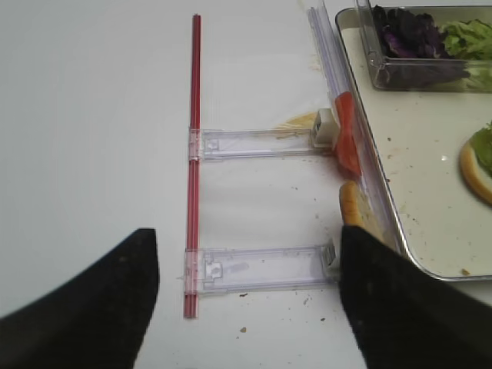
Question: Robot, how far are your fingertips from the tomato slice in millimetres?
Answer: 259

